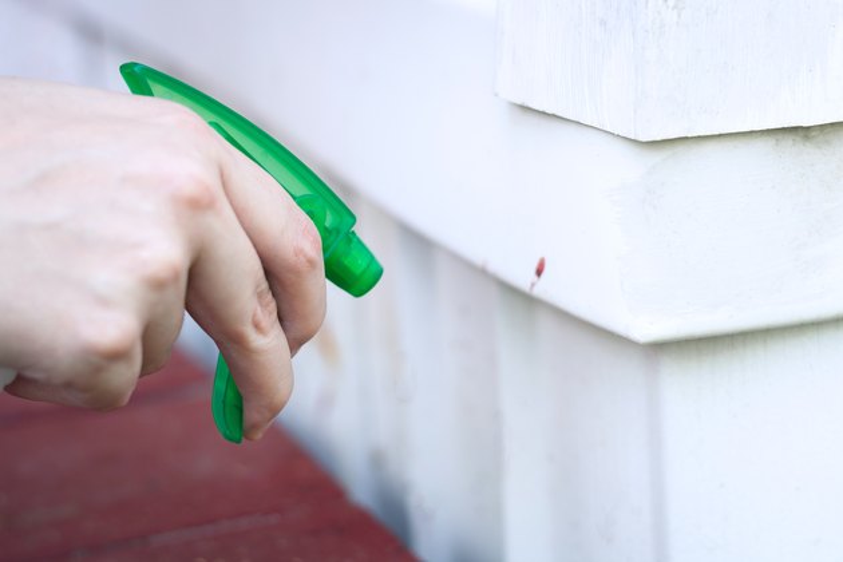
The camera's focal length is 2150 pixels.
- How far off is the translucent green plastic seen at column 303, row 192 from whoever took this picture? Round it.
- 67 cm
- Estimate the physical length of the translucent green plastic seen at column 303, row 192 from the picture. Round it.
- 12 cm
